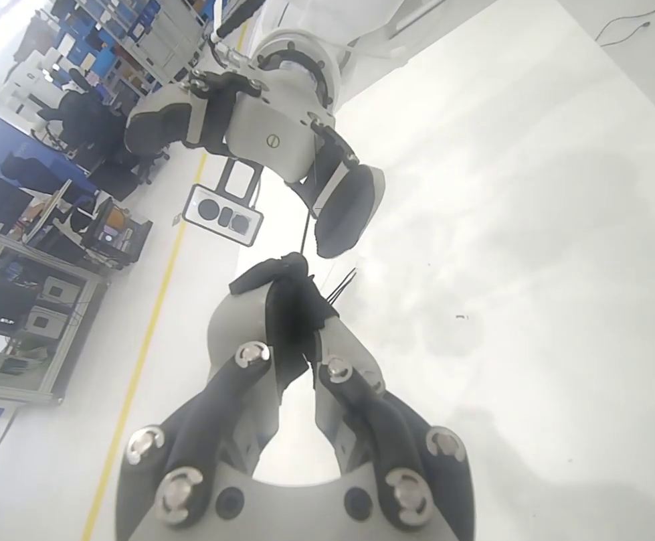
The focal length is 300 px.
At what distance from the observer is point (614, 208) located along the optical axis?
309 mm

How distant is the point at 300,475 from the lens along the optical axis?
0.338m

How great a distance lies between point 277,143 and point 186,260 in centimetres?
228.0

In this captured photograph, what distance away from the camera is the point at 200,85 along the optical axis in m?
0.165

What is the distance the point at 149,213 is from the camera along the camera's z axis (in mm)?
3206

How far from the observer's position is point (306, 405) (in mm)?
378

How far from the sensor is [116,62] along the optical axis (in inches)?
174.37

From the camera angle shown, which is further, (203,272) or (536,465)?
(203,272)

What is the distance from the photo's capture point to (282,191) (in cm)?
64.4

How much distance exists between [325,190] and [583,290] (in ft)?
0.837

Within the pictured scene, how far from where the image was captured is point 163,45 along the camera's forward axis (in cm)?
452.4

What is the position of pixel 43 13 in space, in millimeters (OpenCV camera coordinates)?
(-4116, -3680, 4182)

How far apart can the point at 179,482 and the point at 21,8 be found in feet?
24.198

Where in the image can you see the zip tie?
[304, 240]

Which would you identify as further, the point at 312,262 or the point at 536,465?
the point at 312,262

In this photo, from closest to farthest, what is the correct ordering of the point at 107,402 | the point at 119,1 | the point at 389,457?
the point at 389,457
the point at 107,402
the point at 119,1

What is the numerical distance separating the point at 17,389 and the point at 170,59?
4883mm

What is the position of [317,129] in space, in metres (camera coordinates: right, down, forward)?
(-0.008, -0.088, 0.197)
